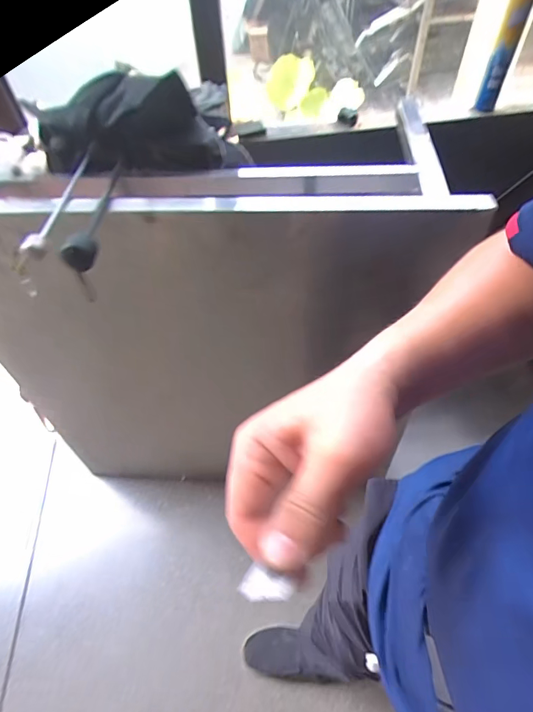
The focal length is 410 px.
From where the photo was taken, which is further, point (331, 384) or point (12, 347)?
point (12, 347)

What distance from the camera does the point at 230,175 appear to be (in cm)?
78.3

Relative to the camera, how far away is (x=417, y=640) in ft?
1.038

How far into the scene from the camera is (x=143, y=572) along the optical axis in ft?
4.066

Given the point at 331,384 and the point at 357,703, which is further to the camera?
the point at 357,703

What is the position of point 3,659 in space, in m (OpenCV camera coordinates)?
(-0.736, 0.846, 1.132)

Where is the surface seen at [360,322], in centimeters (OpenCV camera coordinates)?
(16.6, -5.9, 71.4)

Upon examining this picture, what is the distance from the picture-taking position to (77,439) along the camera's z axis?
3.996 ft

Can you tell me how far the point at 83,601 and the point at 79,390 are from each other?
66.3 centimetres

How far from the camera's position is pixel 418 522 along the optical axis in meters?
0.363

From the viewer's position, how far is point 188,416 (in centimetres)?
105.0

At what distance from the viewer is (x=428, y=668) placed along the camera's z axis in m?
0.301

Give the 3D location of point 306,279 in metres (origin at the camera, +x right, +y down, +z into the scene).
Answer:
(0.064, -0.124, 0.653)

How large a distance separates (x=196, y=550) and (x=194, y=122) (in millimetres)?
1168

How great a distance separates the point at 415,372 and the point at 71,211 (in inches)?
24.16

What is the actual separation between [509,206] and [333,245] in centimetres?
85.5

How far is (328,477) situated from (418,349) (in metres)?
0.114

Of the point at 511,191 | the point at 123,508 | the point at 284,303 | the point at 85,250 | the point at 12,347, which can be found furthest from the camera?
the point at 123,508

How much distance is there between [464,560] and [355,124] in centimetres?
127.1

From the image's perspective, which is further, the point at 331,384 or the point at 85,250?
the point at 85,250

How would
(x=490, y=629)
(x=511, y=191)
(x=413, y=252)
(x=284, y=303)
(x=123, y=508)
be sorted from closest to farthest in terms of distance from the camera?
(x=490, y=629)
(x=413, y=252)
(x=284, y=303)
(x=511, y=191)
(x=123, y=508)

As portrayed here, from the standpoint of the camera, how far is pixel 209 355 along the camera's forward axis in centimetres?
87.1

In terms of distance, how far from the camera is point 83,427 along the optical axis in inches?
45.55
